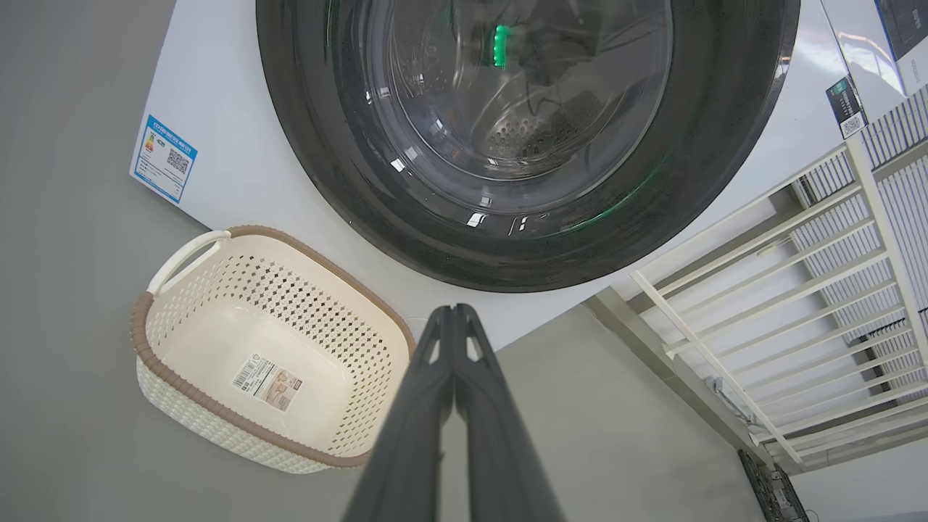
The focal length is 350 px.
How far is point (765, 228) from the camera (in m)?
1.292
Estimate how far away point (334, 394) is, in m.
0.499
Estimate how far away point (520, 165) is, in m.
0.412
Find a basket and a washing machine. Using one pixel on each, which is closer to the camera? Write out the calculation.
Basket: at (275, 349), depth: about 48.0 cm
Washing machine: at (491, 143), depth: about 40.7 cm
Comparison: 40.7 < 48.0
Closer: washing machine
